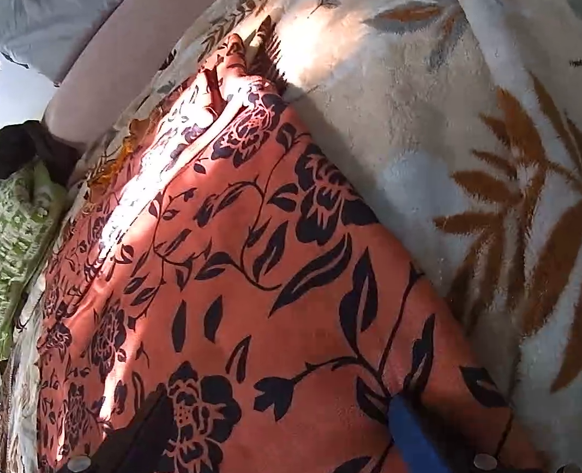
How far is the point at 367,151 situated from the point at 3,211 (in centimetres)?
75.8

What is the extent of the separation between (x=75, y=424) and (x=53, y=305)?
242 mm

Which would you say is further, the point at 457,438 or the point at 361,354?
the point at 361,354

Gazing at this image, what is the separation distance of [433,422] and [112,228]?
33.9 cm

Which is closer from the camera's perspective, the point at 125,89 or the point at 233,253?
the point at 233,253

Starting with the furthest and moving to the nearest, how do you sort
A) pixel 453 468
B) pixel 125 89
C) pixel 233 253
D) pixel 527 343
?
pixel 125 89
pixel 233 253
pixel 527 343
pixel 453 468

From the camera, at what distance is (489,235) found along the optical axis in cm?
10.9

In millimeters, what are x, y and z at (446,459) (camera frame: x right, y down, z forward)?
(41, 55, 65)

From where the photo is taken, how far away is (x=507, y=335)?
9.3 centimetres

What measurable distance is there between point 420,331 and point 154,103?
21.49 inches

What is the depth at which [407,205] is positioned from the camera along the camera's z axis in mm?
135

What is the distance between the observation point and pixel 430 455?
0.070m

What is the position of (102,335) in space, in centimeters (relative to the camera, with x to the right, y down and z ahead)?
(-16.7, 8.1, 25.4)

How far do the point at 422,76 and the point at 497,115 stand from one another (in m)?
0.054

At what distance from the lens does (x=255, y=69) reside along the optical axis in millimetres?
322

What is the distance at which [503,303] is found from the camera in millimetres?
98

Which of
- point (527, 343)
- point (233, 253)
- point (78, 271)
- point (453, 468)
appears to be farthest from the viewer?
point (78, 271)

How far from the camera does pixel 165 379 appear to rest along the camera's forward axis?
17.3cm

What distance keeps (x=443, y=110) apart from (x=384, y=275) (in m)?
0.090

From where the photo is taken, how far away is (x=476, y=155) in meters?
0.124

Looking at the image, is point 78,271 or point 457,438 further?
point 78,271

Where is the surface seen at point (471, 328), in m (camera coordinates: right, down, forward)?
(0.064, 0.029, 0.102)

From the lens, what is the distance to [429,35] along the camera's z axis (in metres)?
0.175
